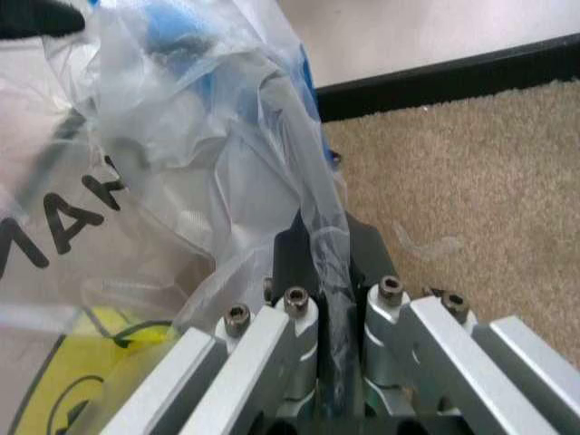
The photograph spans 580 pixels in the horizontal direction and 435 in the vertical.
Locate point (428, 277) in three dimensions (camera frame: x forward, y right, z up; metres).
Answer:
(0.347, 0.168, -0.051)

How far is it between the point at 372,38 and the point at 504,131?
0.641ft

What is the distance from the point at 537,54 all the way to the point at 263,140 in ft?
1.346

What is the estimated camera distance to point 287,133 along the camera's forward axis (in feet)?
0.387

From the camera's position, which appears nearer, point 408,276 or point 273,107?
point 273,107

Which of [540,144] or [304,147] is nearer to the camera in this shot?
[304,147]

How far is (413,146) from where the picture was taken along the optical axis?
1.380ft

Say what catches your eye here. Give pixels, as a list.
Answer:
- bag [181, 164]

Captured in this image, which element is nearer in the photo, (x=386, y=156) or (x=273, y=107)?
(x=273, y=107)

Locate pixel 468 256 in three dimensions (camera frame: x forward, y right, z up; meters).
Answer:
(0.341, 0.212, -0.032)

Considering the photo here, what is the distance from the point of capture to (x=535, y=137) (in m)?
0.363

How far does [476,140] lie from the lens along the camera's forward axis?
1.279 ft

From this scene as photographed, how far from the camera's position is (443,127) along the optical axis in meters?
0.414

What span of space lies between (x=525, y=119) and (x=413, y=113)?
136mm

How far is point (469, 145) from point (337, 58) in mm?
200

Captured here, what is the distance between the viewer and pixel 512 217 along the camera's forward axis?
34.0cm

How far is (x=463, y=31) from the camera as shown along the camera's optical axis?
1.176 feet

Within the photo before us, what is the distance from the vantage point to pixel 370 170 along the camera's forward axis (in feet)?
1.416
